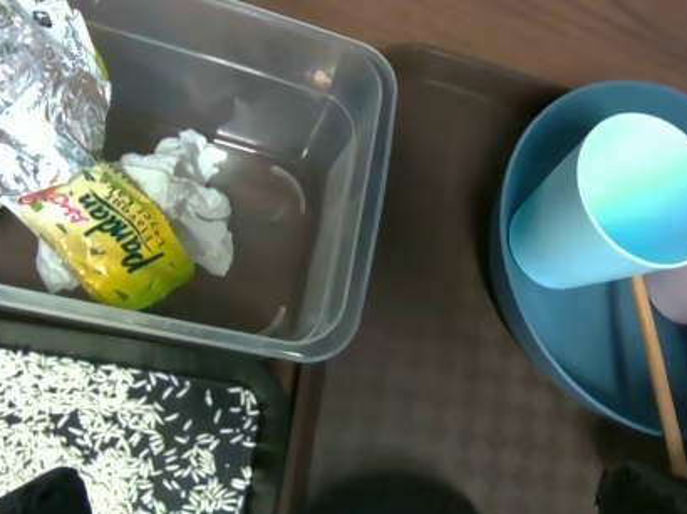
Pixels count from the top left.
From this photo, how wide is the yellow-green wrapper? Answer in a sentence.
I'd say 6.4 cm.
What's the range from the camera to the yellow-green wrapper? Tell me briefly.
24.5 cm from the camera.
